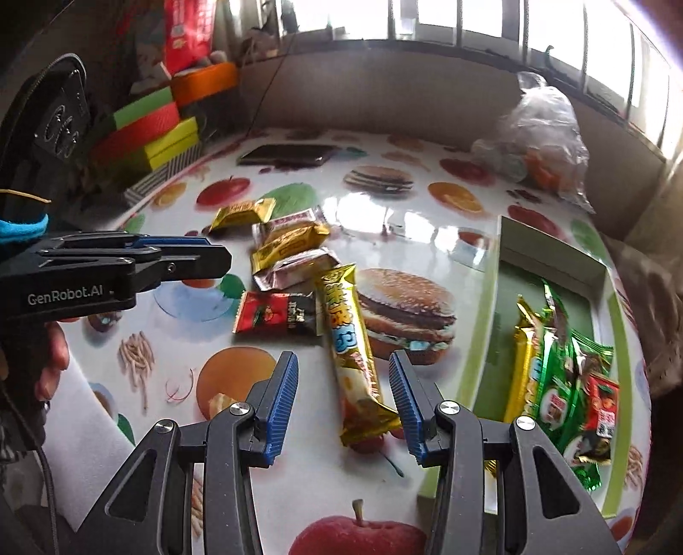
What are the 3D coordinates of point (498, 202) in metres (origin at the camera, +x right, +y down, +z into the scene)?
(0.217, -0.121, 0.300)

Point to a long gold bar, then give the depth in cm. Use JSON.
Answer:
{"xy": [352, 342], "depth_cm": 15.4}

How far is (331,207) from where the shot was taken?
290 millimetres

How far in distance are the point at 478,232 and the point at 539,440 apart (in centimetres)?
24.7

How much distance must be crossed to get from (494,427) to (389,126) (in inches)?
22.71

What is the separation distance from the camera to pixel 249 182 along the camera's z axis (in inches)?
13.79

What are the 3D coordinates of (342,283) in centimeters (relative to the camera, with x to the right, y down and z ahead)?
(0.1, -0.5, 18.5)

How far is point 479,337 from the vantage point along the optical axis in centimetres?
15.6

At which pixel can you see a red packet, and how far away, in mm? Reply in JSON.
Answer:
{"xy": [278, 314], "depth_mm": 184}

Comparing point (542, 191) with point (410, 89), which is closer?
point (542, 191)

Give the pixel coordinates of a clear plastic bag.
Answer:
(538, 137)

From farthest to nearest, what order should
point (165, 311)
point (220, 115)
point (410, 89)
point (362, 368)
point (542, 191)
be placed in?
point (220, 115) > point (410, 89) > point (542, 191) > point (165, 311) > point (362, 368)

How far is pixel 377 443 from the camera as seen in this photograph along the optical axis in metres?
0.135

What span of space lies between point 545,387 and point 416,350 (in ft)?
0.307

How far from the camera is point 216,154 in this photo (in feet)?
1.525

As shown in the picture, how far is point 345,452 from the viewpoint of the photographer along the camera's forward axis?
0.133 meters

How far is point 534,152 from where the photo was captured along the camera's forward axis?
0.294 meters

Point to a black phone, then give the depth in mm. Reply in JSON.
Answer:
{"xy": [286, 155], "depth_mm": 392}

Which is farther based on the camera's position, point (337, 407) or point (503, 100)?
point (503, 100)

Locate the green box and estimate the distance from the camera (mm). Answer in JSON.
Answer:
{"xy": [555, 261], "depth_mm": 206}

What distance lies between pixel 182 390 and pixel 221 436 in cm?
13.0

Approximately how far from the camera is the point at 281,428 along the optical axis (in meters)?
0.079
